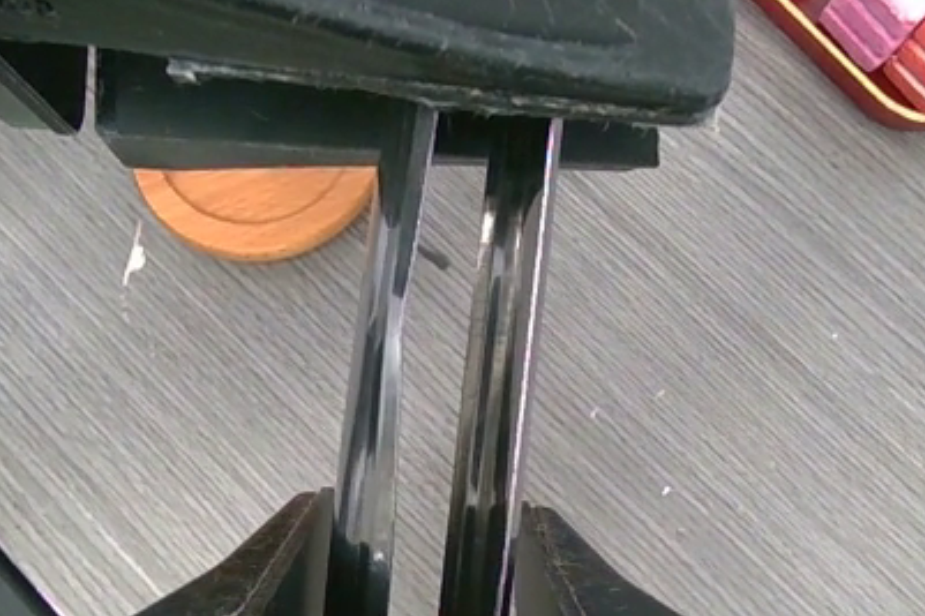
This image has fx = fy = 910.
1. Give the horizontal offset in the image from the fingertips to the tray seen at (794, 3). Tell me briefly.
13 centimetres to the right.
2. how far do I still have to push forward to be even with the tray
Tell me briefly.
Roughly 23 centimetres.
